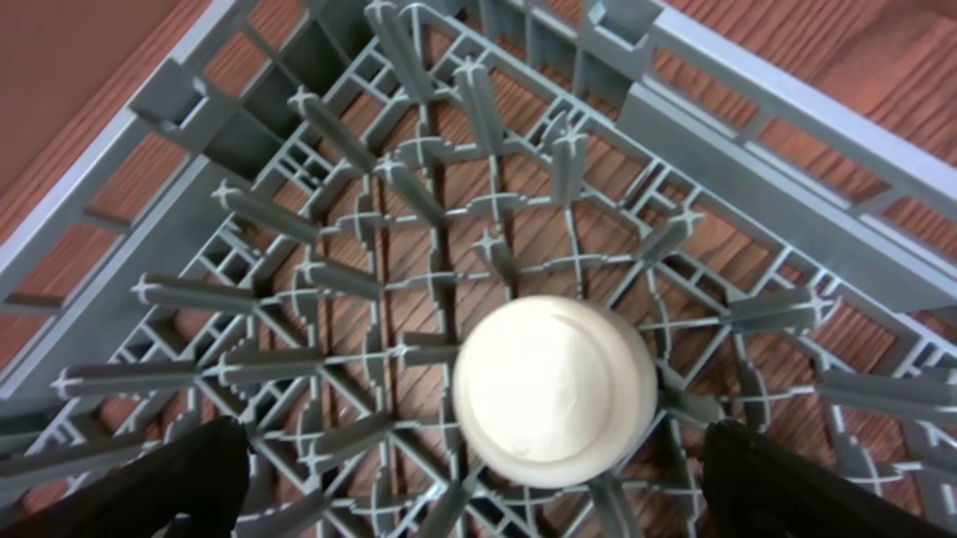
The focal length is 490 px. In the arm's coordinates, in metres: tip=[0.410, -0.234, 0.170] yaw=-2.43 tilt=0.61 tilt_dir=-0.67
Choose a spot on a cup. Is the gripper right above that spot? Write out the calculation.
Cup: at (554, 392)
Where the gripper would land: (494, 415)
Gap right in the picture ≈ 0.017 m
Gap up in the picture ≈ 0.006 m
Picture right, in the arm's axes = (cos(yaw), sin(yaw)) = (cos(-2.43), sin(-2.43)) = (-0.757, -0.653)
Picture up, in the arm's axes = (-sin(yaw), cos(yaw)) = (0.653, -0.757)
Move = gap right * picture right + gap up * picture up = 0.017 * (-0.757, -0.653) + 0.006 * (0.653, -0.757) = (-0.009, -0.016) m
Goal = tip + move = (0.410, -0.234) + (-0.009, -0.016) = (0.401, -0.250) m
Length of the move = sqrt((-0.009)^2 + (-0.016)^2) = 0.018 m
Lined up (within 0.02 m)? 0.018 < 0.02, so yes
